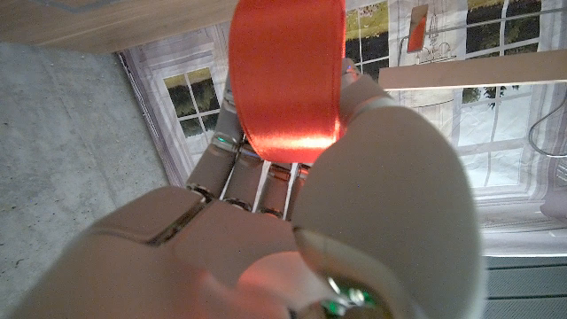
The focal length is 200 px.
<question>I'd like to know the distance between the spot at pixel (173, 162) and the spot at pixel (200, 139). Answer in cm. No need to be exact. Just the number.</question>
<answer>16</answer>
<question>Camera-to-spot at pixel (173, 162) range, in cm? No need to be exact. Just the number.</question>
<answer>77</answer>
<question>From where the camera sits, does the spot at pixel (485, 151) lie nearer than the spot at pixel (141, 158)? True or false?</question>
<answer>true</answer>
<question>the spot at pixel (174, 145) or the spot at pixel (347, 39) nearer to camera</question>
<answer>spot at pixel (347, 39)</answer>
